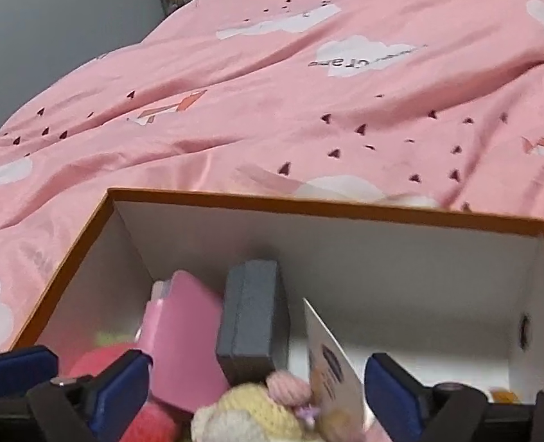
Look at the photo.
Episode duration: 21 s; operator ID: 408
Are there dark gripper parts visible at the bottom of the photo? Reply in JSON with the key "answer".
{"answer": "yes"}

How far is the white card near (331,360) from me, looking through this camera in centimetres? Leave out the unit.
23.0

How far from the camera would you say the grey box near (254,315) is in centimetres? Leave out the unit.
28.3

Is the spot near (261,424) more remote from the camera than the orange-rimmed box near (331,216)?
Nope.

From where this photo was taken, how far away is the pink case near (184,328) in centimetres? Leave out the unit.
30.8

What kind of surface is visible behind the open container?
Behind it is a rumpled pink fabric with a printed pattern, like bedding.

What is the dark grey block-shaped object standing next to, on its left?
It is standing next to a pink object.

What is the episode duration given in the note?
The episode duration is 21 s.

